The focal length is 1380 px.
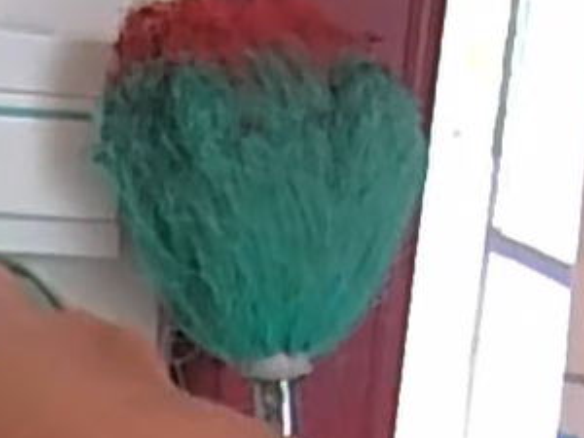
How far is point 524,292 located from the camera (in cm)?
286.4

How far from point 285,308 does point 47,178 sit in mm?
102

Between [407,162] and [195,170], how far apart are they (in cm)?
9.3

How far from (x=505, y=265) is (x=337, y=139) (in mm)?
2459

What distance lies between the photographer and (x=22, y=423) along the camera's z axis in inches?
14.65

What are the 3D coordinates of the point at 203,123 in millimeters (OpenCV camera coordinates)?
(-30, -33, 477)

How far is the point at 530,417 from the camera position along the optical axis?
2.879 metres

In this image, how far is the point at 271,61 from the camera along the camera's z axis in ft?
1.620

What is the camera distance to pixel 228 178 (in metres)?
0.482

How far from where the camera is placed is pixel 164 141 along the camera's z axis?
1.591ft

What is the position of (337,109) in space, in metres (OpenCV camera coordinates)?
(0.017, -0.040, 0.504)

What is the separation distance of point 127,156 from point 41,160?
45mm

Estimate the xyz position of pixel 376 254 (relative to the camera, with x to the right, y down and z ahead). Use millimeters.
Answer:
(33, 14, 535)

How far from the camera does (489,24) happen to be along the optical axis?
285.7cm

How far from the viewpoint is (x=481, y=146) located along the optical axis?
2919 mm

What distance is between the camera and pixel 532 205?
2.837 meters

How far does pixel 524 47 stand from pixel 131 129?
7.812 ft

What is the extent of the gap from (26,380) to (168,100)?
0.448 feet
